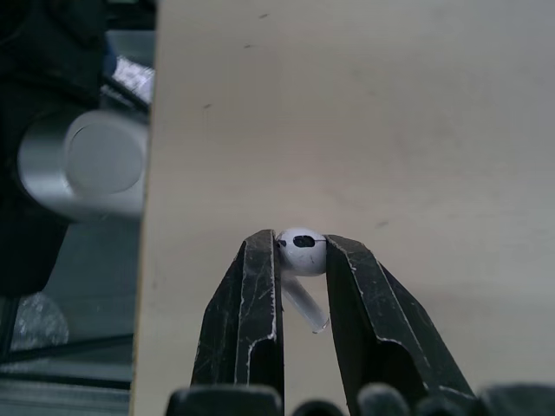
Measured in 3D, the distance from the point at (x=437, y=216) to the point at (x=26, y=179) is 29 centimetres.
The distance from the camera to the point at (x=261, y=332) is 6 centimetres.
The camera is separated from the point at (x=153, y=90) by 12 centimetres.
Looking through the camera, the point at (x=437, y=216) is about 11 centimetres away.
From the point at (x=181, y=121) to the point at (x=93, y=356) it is 87 centimetres.
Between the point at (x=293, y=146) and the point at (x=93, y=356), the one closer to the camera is the point at (x=293, y=146).
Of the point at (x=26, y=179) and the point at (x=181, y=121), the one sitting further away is the point at (x=26, y=179).
